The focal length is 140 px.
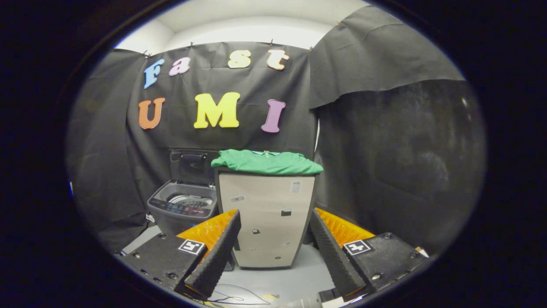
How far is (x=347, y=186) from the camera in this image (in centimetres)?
72.0

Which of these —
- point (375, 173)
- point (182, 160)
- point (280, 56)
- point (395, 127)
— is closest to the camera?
point (395, 127)

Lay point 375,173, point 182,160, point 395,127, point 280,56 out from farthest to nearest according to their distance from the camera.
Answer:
point 280,56
point 182,160
point 375,173
point 395,127

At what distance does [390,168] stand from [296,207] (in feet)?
1.438

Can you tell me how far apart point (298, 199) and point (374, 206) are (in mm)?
395

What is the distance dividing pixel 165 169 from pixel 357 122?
1427 millimetres

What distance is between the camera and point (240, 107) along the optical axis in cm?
96.3

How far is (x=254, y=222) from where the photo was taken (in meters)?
0.509

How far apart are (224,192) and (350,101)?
0.786 meters

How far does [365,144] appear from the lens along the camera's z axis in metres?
0.581

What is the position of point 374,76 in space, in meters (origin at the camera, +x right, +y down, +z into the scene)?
(0.416, -0.374, 0.382)

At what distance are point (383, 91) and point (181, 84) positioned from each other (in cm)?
131.0

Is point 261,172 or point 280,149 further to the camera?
point 280,149

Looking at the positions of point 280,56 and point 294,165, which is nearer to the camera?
point 294,165

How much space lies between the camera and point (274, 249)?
56.8 centimetres

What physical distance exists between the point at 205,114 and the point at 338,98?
0.900 meters

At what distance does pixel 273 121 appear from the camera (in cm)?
103.9

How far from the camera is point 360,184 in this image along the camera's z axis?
616 mm

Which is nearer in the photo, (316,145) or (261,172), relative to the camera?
(261,172)

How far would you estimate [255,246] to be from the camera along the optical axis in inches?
21.49

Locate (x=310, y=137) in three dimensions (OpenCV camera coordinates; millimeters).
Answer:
(275, -142, 1031)

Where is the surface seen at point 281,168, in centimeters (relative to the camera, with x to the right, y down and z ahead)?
(2.7, 5.5, 49.3)

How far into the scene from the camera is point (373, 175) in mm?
530
